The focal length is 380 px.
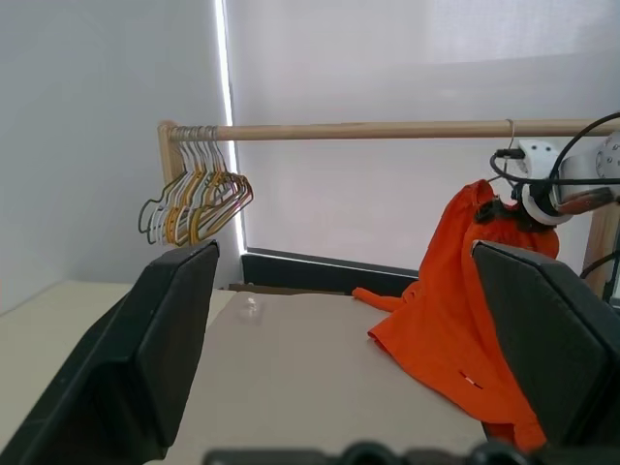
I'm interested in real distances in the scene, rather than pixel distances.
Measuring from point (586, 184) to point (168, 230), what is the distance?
2.061ft

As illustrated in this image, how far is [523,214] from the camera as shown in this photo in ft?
1.498

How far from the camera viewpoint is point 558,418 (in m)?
0.070

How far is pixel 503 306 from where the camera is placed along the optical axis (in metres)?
0.091

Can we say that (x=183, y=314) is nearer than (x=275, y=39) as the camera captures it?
Yes

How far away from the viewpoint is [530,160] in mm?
434

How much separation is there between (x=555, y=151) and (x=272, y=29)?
37.06 inches

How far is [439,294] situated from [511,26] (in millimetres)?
761

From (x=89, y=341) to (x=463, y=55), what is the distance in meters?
1.125

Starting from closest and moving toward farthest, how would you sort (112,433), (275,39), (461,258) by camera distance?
(112,433), (461,258), (275,39)

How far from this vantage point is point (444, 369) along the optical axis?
51.8 cm

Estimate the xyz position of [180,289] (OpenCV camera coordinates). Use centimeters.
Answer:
(-2.6, 1.2, 7.5)

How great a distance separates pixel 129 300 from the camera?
2.75 inches

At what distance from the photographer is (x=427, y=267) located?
2.001 ft

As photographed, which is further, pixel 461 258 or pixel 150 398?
pixel 461 258

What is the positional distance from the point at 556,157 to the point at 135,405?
482mm

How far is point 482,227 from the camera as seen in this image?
1.680 feet

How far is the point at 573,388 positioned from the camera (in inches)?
2.60

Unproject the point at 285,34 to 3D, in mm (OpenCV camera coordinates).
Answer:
(-78, -574, 1119)

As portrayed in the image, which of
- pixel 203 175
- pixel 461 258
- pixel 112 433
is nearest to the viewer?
pixel 112 433

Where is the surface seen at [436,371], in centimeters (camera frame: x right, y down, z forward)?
(16.8, 19.0, 51.5)

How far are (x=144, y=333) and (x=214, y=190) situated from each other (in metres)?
0.755

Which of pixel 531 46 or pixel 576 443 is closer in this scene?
pixel 576 443
